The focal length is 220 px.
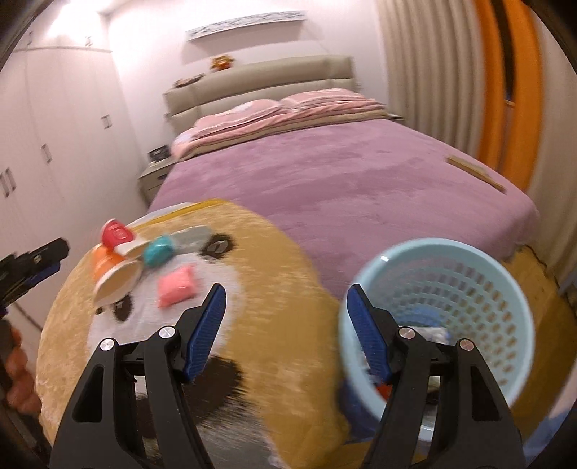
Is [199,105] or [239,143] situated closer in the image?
[239,143]

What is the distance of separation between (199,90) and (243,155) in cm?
107.8

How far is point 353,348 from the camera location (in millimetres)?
187

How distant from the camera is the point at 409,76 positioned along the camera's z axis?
1497mm

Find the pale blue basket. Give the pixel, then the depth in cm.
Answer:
(469, 289), 25.5 cm

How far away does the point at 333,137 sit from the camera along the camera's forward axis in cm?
118.8

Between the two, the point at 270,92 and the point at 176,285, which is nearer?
the point at 176,285

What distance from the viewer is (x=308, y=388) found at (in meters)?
0.150

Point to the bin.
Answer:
[451, 310]

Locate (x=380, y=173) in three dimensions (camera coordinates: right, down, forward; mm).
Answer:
(352, -234, 783)

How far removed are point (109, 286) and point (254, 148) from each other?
117.6 centimetres

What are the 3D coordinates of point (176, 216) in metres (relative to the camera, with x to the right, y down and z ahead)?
(-0.213, -0.035, 0.383)

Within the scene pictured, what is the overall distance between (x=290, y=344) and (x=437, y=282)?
0.264 metres

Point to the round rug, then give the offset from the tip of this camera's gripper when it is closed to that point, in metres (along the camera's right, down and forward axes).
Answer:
(289, 325), offset (-0.001, 0.049, 0.069)

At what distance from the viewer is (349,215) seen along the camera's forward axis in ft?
2.023

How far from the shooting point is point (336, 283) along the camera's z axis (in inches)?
17.70

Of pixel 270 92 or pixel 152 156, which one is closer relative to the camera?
pixel 270 92

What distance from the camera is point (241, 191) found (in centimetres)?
83.8

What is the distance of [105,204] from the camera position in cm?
121.6

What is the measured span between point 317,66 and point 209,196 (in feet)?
5.807
